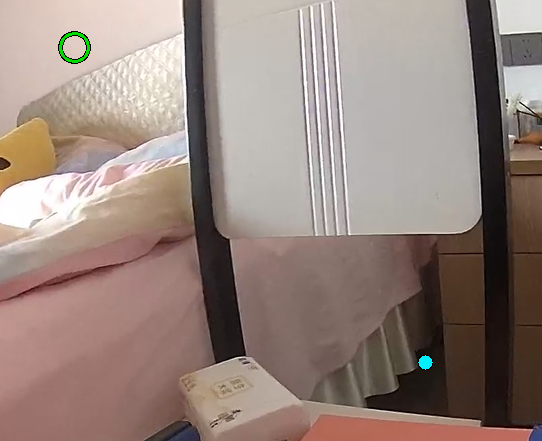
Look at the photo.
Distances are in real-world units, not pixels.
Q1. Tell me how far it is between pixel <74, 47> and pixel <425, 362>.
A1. 175.0 centimeters

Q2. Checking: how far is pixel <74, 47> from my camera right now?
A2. 187.6 centimeters

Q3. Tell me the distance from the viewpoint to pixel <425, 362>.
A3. 106.0 centimeters

